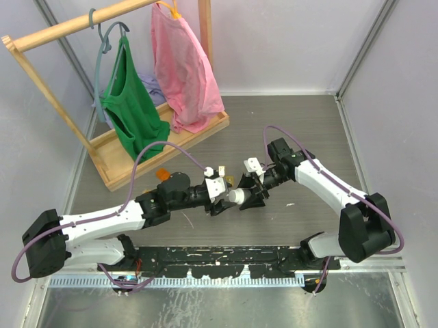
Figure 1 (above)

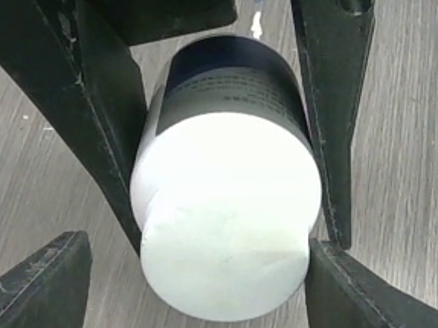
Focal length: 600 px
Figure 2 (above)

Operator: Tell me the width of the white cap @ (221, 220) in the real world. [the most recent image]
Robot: Approx. 4.1 centimetres.
